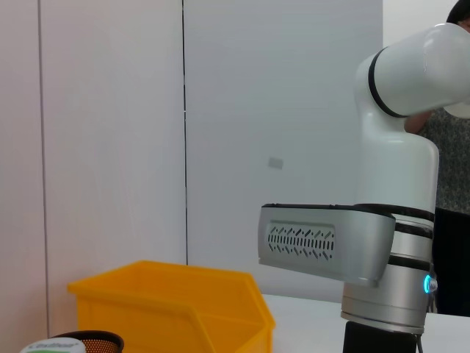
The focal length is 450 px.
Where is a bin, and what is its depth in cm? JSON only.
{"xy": [167, 308], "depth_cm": 47.9}
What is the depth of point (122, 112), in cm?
75.6
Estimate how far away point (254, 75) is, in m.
0.92
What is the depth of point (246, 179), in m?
0.93
